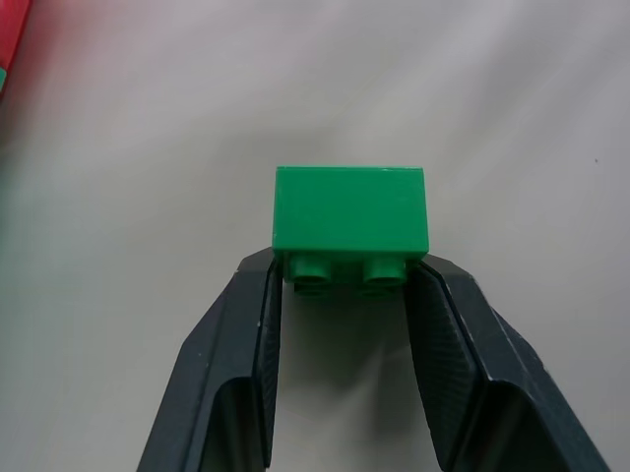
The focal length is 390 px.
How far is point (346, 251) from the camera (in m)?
0.082
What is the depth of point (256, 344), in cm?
6.4
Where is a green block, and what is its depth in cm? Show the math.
Position in the image: (352, 209)
Edge pixels: (273, 226), (427, 226)
Size in the image = 427 - 273 = 154 px
Physical size ~ 3.3 cm
Depth = focal length * physical size / size in the image = 390 * 3.3 / 154 = 8.4 cm
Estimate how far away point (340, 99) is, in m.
0.133
